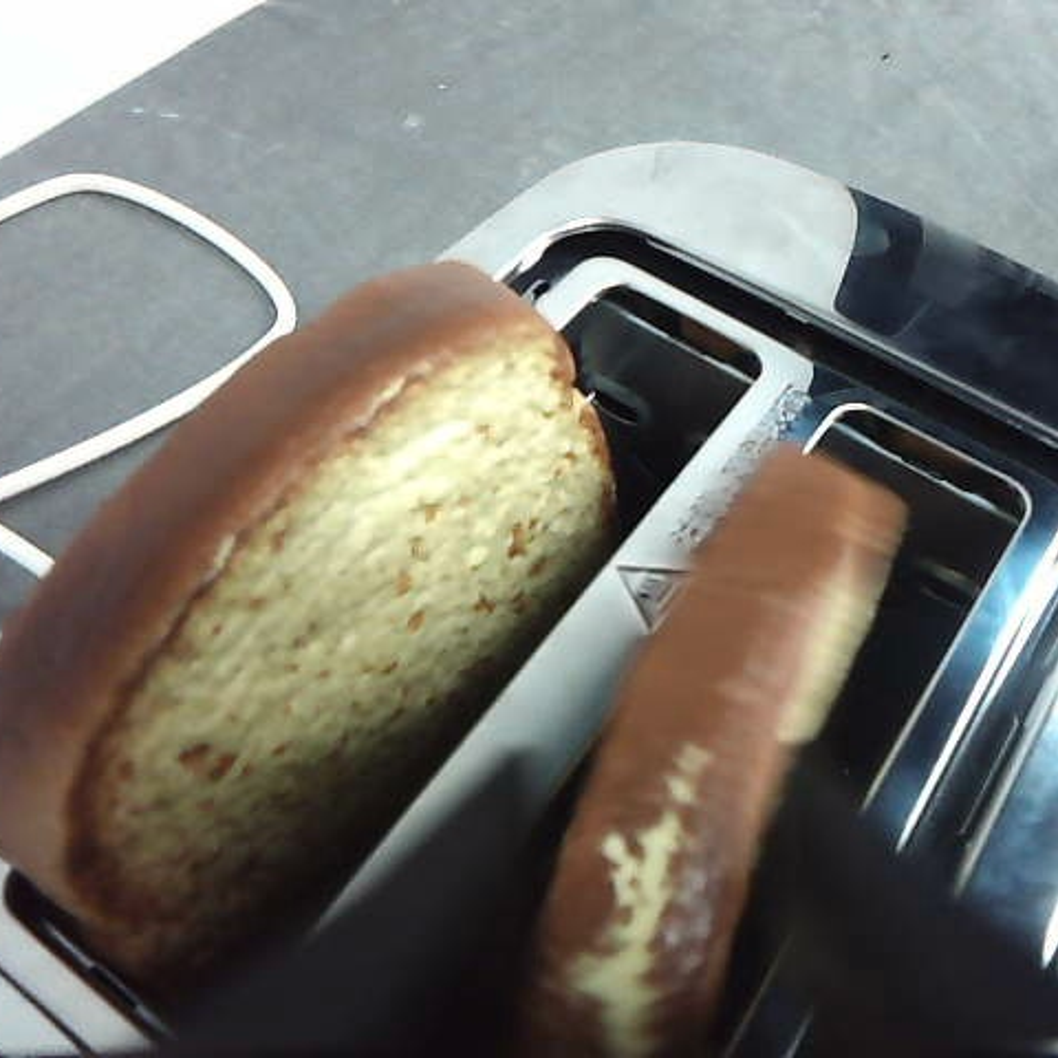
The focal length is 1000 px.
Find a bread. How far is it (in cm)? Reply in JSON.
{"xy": [267, 638], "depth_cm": 12.5}
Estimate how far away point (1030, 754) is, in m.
0.148
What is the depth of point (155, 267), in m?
0.446
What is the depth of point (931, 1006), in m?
0.073
